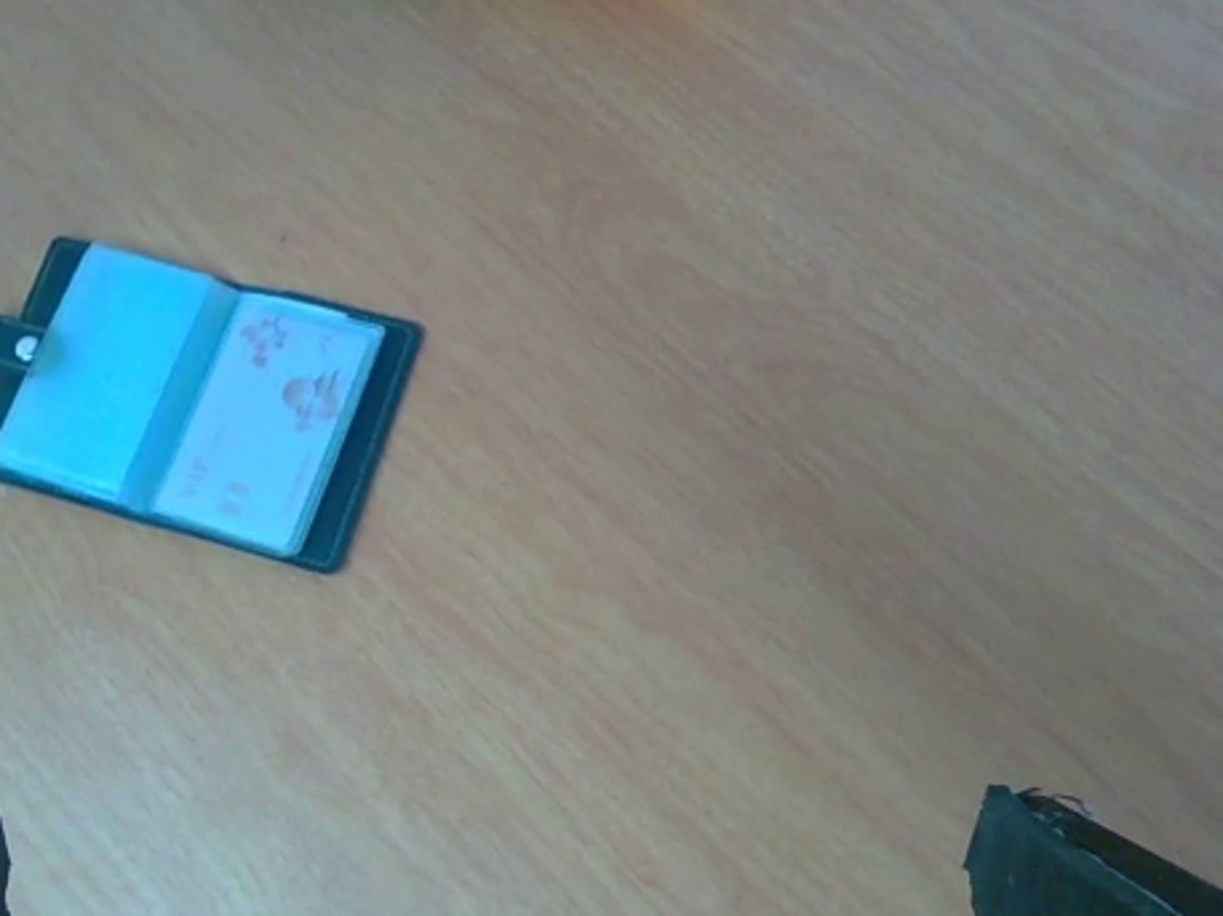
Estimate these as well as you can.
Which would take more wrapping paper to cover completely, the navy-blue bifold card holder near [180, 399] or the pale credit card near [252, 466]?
the navy-blue bifold card holder

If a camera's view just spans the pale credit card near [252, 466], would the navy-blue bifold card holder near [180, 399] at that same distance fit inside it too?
no

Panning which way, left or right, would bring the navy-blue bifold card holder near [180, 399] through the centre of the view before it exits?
left

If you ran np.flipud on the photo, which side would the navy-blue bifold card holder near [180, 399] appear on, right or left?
left

